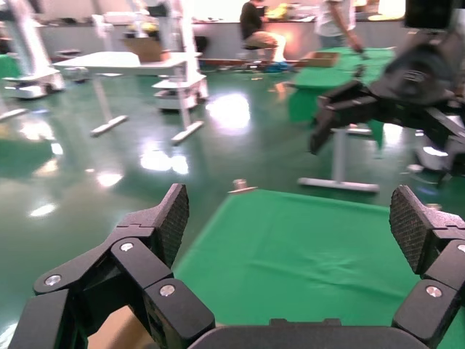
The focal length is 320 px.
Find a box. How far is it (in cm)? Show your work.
Pixel: (144, 46)
Opposite edges: (145, 38), (146, 62)
Span in pixels = sqrt((146 - 145)^2 + (62 - 38)^2) = 24 px
Real span ≈ 19.8 cm
Distance = focal length * real span / span in pixels = 320 * 19.8 / 24 = 264.0 cm
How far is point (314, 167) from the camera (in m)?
2.549
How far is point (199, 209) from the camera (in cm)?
215.1
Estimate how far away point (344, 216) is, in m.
0.822
